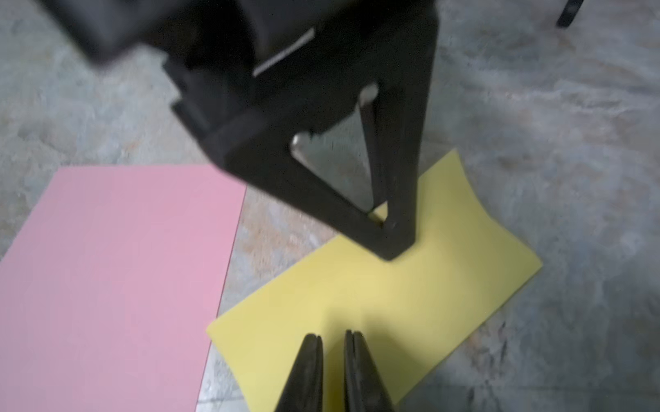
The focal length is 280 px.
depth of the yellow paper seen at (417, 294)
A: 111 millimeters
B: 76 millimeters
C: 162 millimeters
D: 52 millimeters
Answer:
A
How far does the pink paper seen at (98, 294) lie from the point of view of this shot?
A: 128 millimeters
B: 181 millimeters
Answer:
A
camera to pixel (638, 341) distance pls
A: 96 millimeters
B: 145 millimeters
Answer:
A
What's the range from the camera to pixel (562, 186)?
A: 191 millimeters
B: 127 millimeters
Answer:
B
